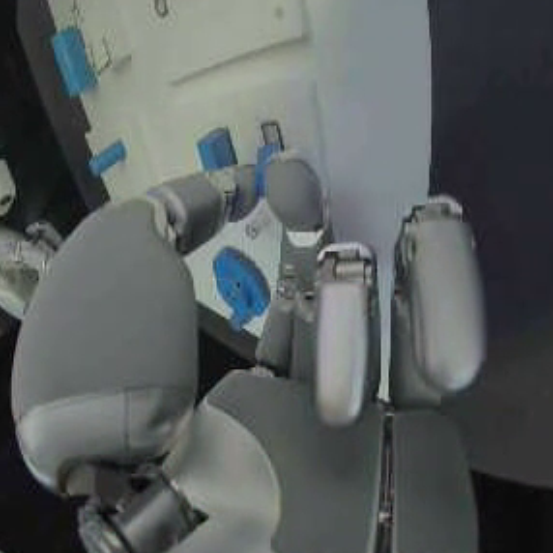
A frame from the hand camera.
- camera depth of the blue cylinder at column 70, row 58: 7 inches
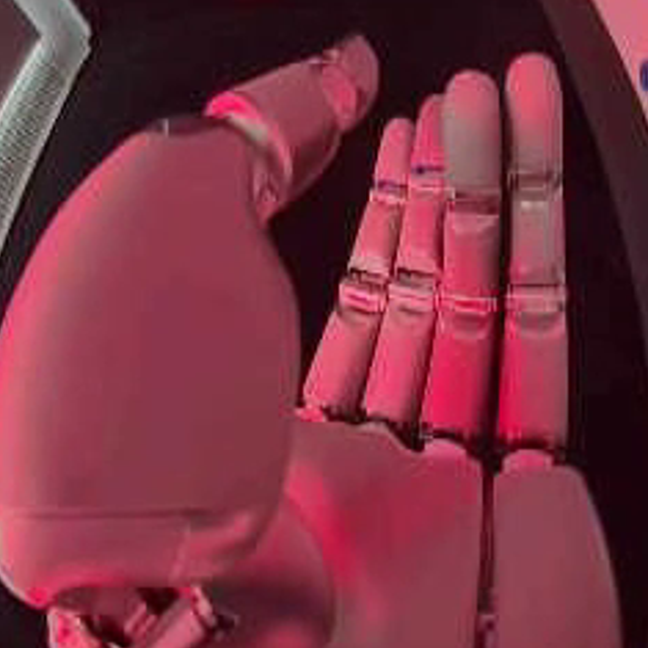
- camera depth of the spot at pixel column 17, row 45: 30 inches
